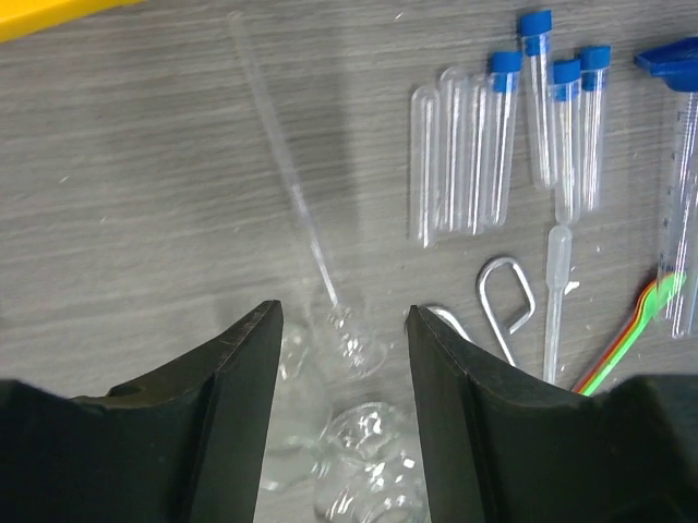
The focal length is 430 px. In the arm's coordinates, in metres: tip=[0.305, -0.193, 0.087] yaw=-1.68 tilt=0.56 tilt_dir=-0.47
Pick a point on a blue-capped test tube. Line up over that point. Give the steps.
Blue-capped test tube: at (594, 57)
Going straight down, the gripper lands at: (313, 246)
Gap right in the picture ≈ 0.131 m
Gap up in the picture ≈ 0.090 m
Picture right, in the arm's axes = (cos(yaw), sin(yaw)) = (cos(-1.68), sin(-1.68)) = (-0.109, -0.994)
Picture up, in the arm's axes = (-sin(yaw), cos(yaw)) = (0.994, -0.109)
Move = gap right · picture right + gap up · picture up = 0.131 · (-0.109, -0.994) + 0.090 · (0.994, -0.109) = (0.075, -0.140) m
Target = tip + move = (0.305, -0.193) + (0.075, -0.140) = (0.380, -0.333) m
Distance to move = √(0.075² + (-0.140)²) = 0.159 m
Lined up to begin with (within 0.02 m)? 0.159 ≥ 0.02, so no
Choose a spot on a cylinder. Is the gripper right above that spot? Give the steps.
Cylinder: at (505, 64)
Going straight down, the gripper lands at: (313, 246)
Gap right in the picture ≈ 0.086 m
Gap up in the picture ≈ 0.085 m
Picture right, in the arm's axes = (cos(yaw), sin(yaw)) = (cos(-1.68), sin(-1.68)) = (-0.109, -0.994)
Picture up, in the arm's axes = (-sin(yaw), cos(yaw)) = (0.994, -0.109)
Move = gap right · picture right + gap up · picture up = 0.086 · (-0.109, -0.994) + 0.085 · (0.994, -0.109) = (0.075, -0.095) m
Target = tip + move = (0.305, -0.193) + (0.075, -0.095) = (0.380, -0.288) m
Distance to move = √(0.075² + (-0.095)²) = 0.121 m
Lined up (within 0.02 m)? 0.121 ≥ 0.02, so no
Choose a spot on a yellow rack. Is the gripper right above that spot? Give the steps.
Yellow rack: at (23, 16)
Going straight down, the gripper lands at: (313, 246)
Gap right in the picture ≈ -0.101 m
Gap up in the picture ≈ 0.095 m
Picture right, in the arm's axes = (cos(yaw), sin(yaw)) = (cos(-1.68), sin(-1.68)) = (-0.109, -0.994)
Picture up, in the arm's axes = (-sin(yaw), cos(yaw)) = (0.994, -0.109)
Move = gap right · picture right + gap up · picture up = -0.101 · (-0.109, -0.994) + 0.095 · (0.994, -0.109) = (0.105, 0.090) m
Target = tip + move = (0.305, -0.193) + (0.105, 0.090) = (0.410, -0.103) m
Distance to move = √(0.105² + 0.090²) = 0.138 m
Lined up (within 0.02 m)? 0.138 ≥ 0.02, so no
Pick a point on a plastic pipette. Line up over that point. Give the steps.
Plastic pipette: at (561, 234)
Going straight down, the gripper lands at: (313, 246)
Gap right in the picture ≈ 0.140 m
Gap up in the picture ≈ 0.000 m
Picture right, in the arm's axes = (cos(yaw), sin(yaw)) = (cos(-1.68), sin(-1.68)) = (-0.109, -0.994)
Picture up, in the arm's axes = (-sin(yaw), cos(yaw)) = (0.994, -0.109)
Move = gap right · picture right + gap up · picture up = 0.140 · (-0.109, -0.994) + 0.000 · (0.994, -0.109) = (-0.015, -0.139) m
Target = tip + move = (0.305, -0.193) + (-0.015, -0.139) = (0.290, -0.332) m
Distance to move = √((-0.015)² + (-0.139)²) = 0.140 m
Lined up to begin with (within 0.02 m)? 0.140 ≥ 0.02, so no
